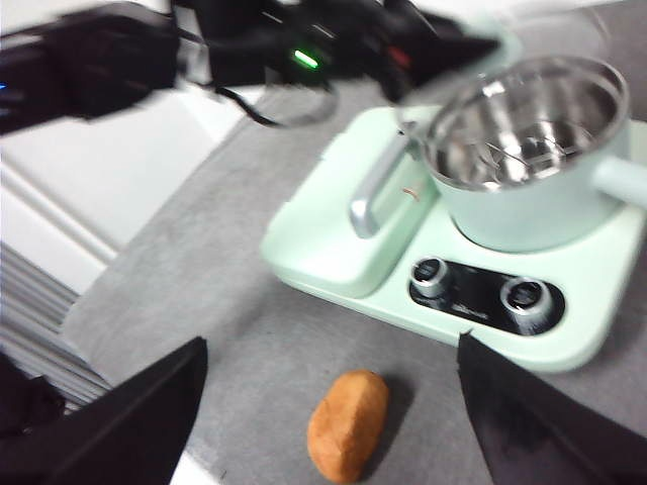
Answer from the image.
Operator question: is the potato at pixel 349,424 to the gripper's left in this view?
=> no
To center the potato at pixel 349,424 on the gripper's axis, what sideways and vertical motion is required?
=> 1.4cm to the right, then 20.3cm down
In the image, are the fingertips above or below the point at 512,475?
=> above
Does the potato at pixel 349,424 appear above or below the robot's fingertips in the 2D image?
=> below
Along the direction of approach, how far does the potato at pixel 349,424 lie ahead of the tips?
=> about 19.0cm
